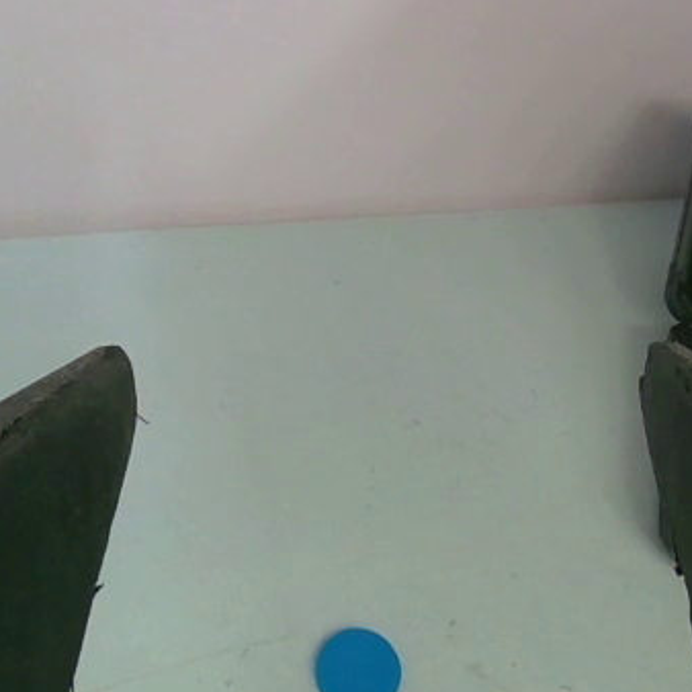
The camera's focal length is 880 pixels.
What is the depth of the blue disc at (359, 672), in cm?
51.3
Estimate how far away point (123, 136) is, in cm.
71.8
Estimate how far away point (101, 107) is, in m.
0.695
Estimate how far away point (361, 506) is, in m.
0.598
